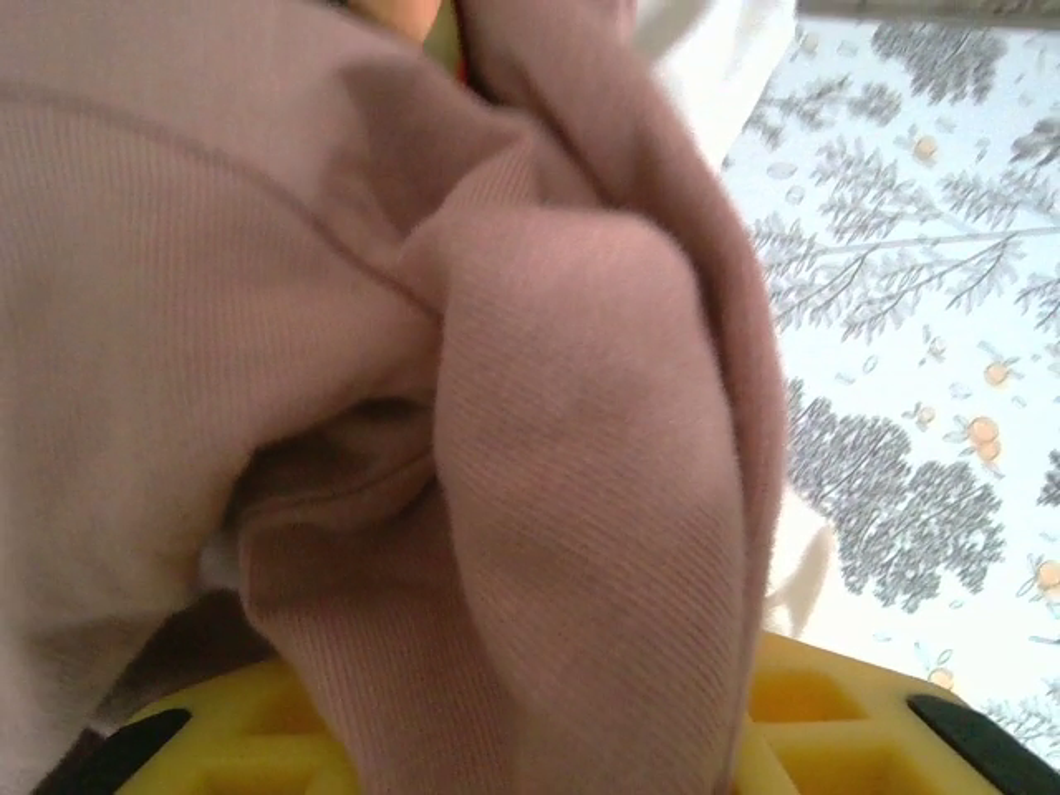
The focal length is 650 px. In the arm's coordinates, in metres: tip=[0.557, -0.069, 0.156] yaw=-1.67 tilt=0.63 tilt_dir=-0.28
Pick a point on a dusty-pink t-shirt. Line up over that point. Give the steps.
Dusty-pink t-shirt: at (547, 414)
Going straight down, the gripper lands at: (548, 634)
Offset right in the image ≈ -0.006 m
Offset up in the image ≈ 0.026 m
Image right, in the arm's axes = (cos(yaw), sin(yaw)) = (cos(-1.67), sin(-1.67)) = (-0.099, -0.995)
Image up, in the arm's axes = (-sin(yaw), cos(yaw)) = (0.995, -0.099)
Move = offset right × image right + offset up × image up = -0.006 × (-0.099, -0.995) + 0.026 × (0.995, -0.099) = (0.026, 0.003) m
Goal = tip + move = (0.557, -0.069) + (0.026, 0.003) = (0.583, -0.066) m
Distance to move = √(0.026² + 0.003²) = 0.026 m
Lined up before the move (within 0.02 m)? 0.026 ≥ 0.02, so no
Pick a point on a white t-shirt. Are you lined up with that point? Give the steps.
White t-shirt: at (729, 50)
Going straight down, the gripper lands at: (548, 634)
Offset right in the image ≈ 0.041 m
Offset up in the image ≈ 0.108 m
Image right, in the arm's axes = (cos(yaw), sin(yaw)) = (cos(-1.67), sin(-1.67)) = (-0.099, -0.995)
Image up, in the arm's axes = (-sin(yaw), cos(yaw)) = (0.995, -0.099)
Move = offset right × image right + offset up × image up = 0.041 × (-0.099, -0.995) + 0.108 × (0.995, -0.099) = (0.103, -0.051) m
Goal = tip + move = (0.557, -0.069) + (0.103, -0.051) = (0.660, -0.120) m
Distance to move = √(0.103² + (-0.051)²) = 0.115 m
Lined up (within 0.02 m)? 0.115 ≥ 0.02, so no
